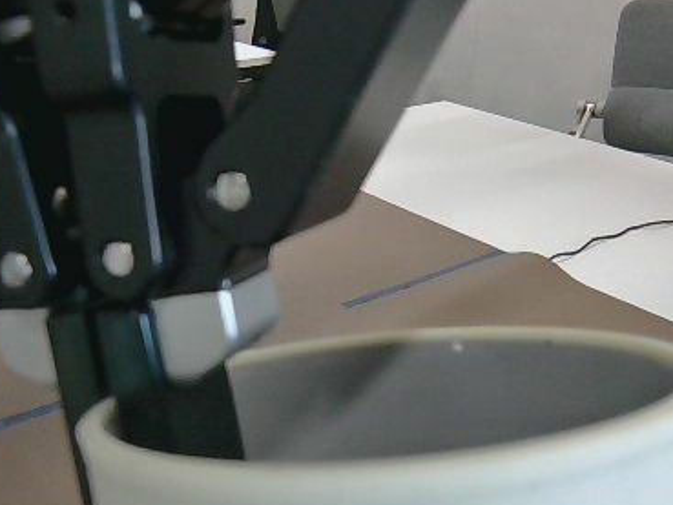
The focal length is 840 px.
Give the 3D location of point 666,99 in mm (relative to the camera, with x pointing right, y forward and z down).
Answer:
(897, 2338, -414)

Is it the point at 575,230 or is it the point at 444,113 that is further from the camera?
the point at 444,113

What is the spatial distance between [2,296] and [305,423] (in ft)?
0.186

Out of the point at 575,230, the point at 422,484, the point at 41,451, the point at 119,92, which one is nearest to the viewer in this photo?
the point at 422,484

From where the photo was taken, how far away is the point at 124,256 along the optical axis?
0.120 m

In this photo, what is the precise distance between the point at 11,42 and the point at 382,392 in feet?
0.276

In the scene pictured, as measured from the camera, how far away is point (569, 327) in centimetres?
67.7

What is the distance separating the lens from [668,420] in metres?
0.092

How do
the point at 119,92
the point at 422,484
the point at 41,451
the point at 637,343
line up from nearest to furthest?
the point at 422,484
the point at 119,92
the point at 637,343
the point at 41,451

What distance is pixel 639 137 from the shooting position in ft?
7.797

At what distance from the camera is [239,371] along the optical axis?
0.519ft

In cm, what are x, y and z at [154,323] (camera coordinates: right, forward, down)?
(-2.7, 12.5, 1.1)

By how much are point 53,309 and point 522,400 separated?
7.9 cm

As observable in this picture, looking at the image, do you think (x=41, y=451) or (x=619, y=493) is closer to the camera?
(x=619, y=493)

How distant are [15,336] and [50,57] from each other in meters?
0.046

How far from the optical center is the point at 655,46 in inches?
93.44

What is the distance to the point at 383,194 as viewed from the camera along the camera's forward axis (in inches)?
49.49

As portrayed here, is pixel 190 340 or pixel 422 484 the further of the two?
pixel 190 340

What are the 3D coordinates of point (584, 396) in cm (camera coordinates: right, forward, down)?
(4.1, 13.9, 2.4)

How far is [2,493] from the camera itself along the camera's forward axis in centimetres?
47.7

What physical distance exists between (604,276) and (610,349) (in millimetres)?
913

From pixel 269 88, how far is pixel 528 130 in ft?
5.095

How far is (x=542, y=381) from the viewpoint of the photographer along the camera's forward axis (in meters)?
0.143
